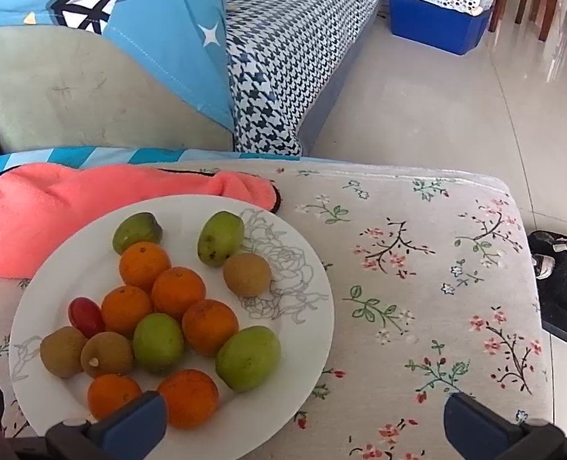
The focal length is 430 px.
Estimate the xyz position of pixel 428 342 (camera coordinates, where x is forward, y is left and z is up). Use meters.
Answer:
(0.243, -0.089, -0.067)

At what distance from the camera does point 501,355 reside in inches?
9.13

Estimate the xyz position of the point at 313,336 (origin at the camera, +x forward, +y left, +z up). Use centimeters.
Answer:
(23.1, -1.7, -5.9)

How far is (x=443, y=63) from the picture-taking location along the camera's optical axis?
4.674ft

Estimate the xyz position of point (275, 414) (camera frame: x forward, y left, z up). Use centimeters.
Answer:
(19.8, 0.4, -9.1)

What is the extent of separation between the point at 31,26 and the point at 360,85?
3.430 ft

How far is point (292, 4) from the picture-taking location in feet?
2.23

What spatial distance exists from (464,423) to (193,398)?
13.3 centimetres

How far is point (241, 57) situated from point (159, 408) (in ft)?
1.31

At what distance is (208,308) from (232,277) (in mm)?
33

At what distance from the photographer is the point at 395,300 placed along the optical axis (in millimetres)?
266

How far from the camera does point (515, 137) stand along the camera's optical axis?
1.06 m

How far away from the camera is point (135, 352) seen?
214mm

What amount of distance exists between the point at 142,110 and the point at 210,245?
0.21 metres

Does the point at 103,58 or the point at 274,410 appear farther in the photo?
the point at 103,58

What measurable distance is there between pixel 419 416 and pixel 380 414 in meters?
0.02

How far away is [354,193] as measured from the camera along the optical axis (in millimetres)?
345

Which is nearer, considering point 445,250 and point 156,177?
point 445,250

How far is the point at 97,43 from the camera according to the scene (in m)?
0.35

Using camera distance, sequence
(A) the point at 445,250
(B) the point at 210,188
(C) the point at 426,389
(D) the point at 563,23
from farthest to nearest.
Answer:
1. (D) the point at 563,23
2. (B) the point at 210,188
3. (A) the point at 445,250
4. (C) the point at 426,389

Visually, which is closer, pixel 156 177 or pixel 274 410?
pixel 274 410

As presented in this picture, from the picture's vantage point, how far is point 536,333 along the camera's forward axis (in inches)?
9.72

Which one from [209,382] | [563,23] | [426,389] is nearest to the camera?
[209,382]
